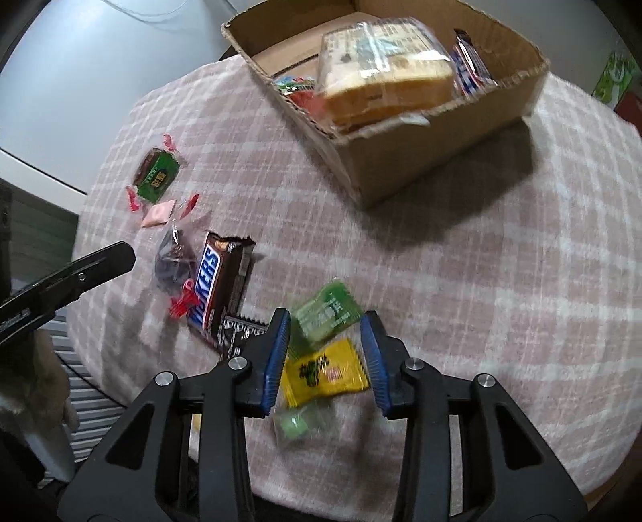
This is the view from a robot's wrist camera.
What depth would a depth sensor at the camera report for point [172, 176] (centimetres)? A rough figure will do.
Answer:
20
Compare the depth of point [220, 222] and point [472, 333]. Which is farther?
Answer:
point [220, 222]
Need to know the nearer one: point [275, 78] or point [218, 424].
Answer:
point [218, 424]
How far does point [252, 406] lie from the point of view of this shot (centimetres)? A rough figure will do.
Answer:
6
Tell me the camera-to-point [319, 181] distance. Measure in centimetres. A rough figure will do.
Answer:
15
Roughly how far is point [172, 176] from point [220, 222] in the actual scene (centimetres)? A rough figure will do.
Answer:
9
